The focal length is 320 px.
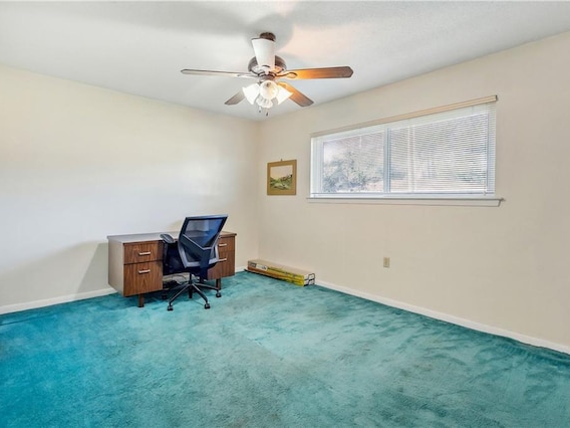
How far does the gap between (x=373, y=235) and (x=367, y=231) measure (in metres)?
0.09

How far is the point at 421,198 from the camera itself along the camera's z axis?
3266 mm

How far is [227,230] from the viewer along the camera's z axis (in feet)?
15.9

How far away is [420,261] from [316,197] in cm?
156

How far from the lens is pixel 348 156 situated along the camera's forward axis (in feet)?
13.1

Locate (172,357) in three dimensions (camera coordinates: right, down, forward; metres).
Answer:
(-0.80, 1.02, 2.27)

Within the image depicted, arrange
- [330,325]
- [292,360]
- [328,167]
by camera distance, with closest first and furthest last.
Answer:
[292,360] → [330,325] → [328,167]

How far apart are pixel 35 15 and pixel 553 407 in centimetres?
403

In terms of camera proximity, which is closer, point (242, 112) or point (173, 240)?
point (173, 240)

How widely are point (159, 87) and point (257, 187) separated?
6.96 feet

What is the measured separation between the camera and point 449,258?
122 inches

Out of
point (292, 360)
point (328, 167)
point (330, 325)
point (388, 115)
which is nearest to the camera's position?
point (292, 360)

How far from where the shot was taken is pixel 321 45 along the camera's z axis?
8.57 feet

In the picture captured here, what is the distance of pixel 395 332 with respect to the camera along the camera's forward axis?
281cm

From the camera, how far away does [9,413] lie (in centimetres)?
162

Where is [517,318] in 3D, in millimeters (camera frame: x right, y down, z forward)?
(1877, 849, 2713)

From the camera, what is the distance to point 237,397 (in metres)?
1.85

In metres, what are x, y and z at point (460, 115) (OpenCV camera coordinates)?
(1.60, -0.90, 3.04)

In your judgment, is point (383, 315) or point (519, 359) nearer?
point (519, 359)

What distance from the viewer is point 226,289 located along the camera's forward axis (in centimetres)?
395

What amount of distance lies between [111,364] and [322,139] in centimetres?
337

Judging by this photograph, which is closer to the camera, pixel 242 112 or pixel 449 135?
pixel 449 135

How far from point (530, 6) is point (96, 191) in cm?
409
